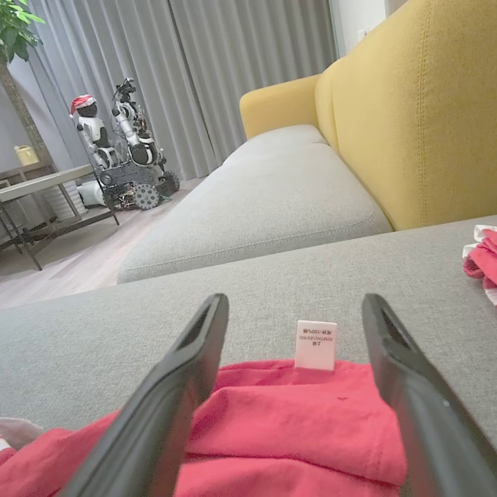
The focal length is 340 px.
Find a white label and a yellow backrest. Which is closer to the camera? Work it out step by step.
White label: pixel (315, 332), depth ~ 22.2 cm
Yellow backrest: pixel (466, 92), depth ~ 46.6 cm
Compare the depths: 22.2 < 46.6
Closer: white label
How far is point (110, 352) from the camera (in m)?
0.314
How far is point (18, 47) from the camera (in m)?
2.593
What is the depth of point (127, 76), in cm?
326.7
